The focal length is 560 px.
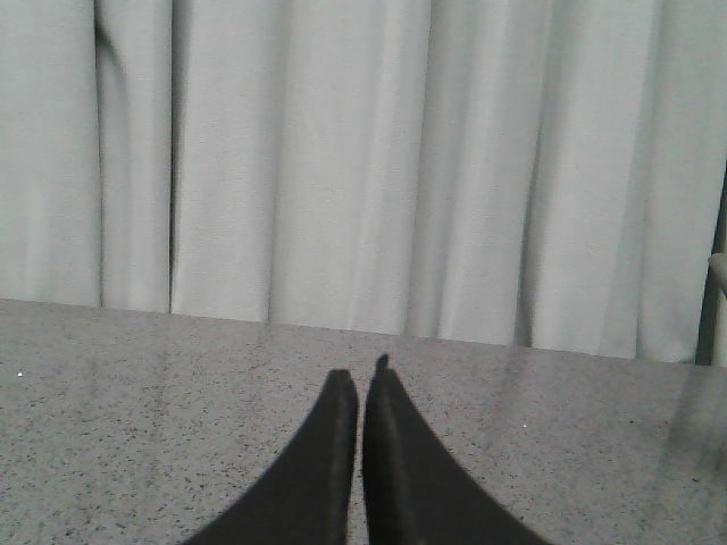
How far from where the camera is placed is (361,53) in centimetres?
59.0

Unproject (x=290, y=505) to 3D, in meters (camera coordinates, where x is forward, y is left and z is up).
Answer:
(0.067, 0.009, -0.031)

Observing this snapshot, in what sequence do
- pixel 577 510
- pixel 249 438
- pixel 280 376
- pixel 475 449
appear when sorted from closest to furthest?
pixel 577 510 < pixel 249 438 < pixel 475 449 < pixel 280 376

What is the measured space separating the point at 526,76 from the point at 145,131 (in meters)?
0.405

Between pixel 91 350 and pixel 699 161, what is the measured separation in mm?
690

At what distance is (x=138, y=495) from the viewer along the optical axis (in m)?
0.318

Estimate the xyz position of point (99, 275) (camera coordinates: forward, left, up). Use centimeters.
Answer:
(60.3, 28.3, -2.7)

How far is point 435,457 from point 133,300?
0.585 metres

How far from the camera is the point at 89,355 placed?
49.1cm

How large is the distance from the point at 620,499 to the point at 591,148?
1.249 feet

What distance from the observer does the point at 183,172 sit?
57.8 centimetres

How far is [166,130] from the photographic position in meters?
0.572

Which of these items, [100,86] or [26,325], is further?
[100,86]

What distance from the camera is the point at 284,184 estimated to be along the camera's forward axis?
0.630 m

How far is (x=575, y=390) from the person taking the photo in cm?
55.3

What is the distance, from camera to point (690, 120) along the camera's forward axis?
2.177 feet

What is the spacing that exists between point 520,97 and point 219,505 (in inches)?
19.73

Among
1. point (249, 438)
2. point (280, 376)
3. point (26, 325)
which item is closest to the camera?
point (249, 438)

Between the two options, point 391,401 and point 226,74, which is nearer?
point 391,401

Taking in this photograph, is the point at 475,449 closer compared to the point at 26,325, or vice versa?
the point at 475,449

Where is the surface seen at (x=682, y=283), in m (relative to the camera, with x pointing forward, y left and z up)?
(0.701, -0.394, -0.042)

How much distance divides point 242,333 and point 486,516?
54.0 cm

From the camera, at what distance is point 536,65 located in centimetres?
61.8
